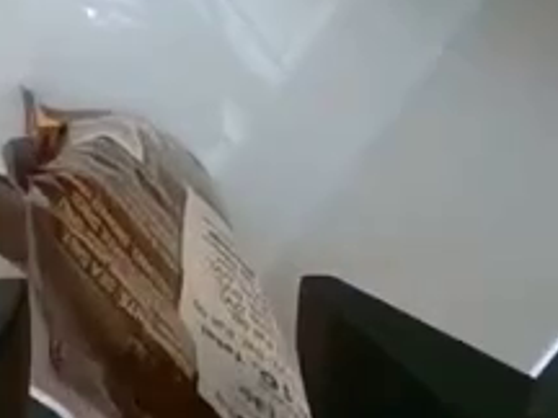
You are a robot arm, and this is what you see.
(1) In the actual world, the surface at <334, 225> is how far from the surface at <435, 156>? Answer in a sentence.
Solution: The direct distance between the surface at <334, 225> and the surface at <435, 156> works out to 2.9 centimeters.
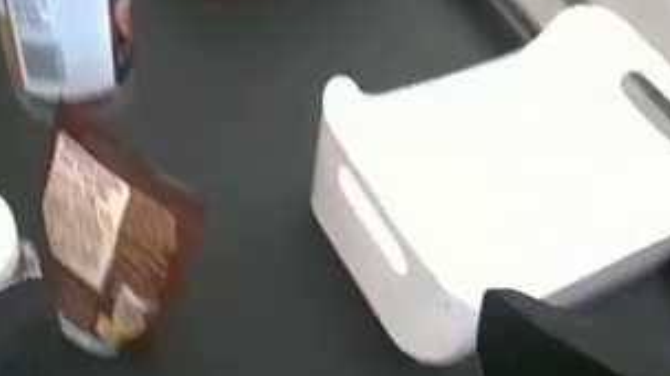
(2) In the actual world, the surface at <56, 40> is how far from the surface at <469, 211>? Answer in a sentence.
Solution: The direct distance between the surface at <56, 40> and the surface at <469, 211> works out to 22.9 centimeters.
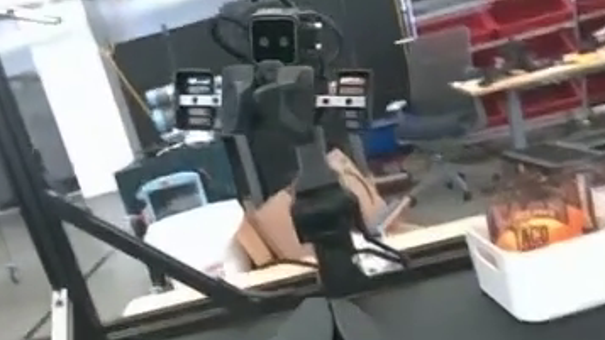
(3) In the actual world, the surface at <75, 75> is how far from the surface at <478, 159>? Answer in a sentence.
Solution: The direct distance between the surface at <75, 75> and the surface at <478, 159> works out to 321.3 centimeters.
